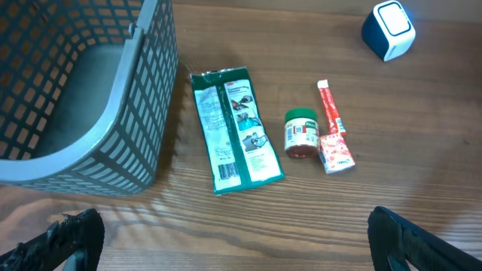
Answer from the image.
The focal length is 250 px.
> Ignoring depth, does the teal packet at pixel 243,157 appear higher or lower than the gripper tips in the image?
higher
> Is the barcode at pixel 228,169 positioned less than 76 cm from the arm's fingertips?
yes
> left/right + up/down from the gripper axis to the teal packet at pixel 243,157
4 mm to the right; 181 mm down
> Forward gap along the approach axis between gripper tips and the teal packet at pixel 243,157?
347 mm
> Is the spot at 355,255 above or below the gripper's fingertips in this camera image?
below
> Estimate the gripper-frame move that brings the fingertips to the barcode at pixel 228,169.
26 mm to the left; 195 mm down; 326 mm forward
